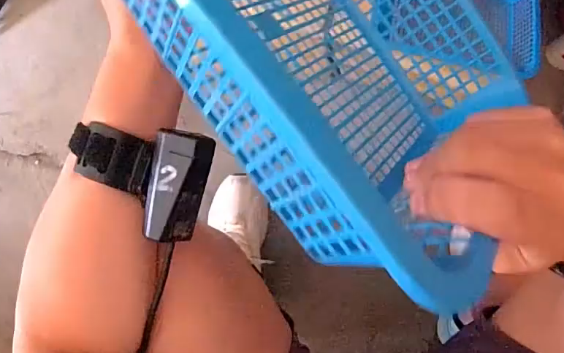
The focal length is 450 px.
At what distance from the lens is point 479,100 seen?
280 millimetres

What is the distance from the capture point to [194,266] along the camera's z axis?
329 millimetres

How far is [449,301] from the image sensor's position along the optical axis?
0.13 m

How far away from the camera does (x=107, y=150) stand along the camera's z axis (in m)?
0.27

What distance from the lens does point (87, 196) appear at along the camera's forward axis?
265 millimetres

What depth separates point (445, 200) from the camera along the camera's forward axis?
0.16 meters

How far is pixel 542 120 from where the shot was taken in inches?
7.29
